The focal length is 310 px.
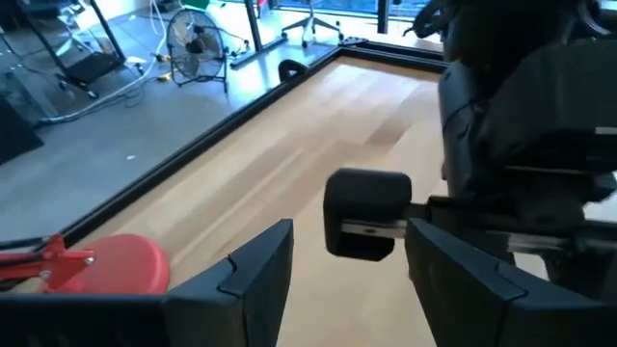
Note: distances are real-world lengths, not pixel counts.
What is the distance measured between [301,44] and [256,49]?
447mm

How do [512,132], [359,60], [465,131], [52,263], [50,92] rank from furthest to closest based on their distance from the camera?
1. [50,92]
2. [359,60]
3. [52,263]
4. [465,131]
5. [512,132]

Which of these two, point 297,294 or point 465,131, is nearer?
point 465,131

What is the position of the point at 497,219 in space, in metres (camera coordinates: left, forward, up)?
(-0.091, 0.151, -0.021)

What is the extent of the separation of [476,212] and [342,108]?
0.504m

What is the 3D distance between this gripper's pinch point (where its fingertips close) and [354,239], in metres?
0.058

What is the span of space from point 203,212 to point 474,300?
0.443 m

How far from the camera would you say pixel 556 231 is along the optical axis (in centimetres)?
13.7

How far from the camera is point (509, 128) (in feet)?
0.424

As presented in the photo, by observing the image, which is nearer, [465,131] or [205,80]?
[465,131]

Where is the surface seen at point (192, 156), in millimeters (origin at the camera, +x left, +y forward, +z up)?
(215, 564, 36)

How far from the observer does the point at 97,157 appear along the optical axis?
6.654ft

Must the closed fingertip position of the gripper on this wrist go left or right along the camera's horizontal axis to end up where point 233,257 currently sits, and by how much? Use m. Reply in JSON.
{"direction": "left", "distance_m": 0.028}

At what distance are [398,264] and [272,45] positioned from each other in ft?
10.384

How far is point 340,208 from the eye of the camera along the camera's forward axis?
160 millimetres

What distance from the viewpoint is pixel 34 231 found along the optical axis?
1.595 metres

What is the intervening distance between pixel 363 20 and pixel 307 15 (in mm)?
621

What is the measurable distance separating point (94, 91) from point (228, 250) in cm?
331.4

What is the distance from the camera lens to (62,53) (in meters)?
2.793

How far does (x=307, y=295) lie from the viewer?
14.03 inches

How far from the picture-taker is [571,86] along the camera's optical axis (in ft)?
0.351

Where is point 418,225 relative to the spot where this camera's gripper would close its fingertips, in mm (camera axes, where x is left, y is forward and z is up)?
(-23, -12, 4)

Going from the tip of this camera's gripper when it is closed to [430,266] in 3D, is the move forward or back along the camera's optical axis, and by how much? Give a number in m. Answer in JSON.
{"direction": "back", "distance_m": 0.024}

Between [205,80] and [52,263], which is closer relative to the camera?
[52,263]

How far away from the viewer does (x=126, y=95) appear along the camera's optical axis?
2644mm

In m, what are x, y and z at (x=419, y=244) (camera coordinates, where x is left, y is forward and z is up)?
(-0.032, 0.091, -0.020)

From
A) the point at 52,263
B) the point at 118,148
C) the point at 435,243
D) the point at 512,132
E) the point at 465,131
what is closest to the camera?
the point at 435,243
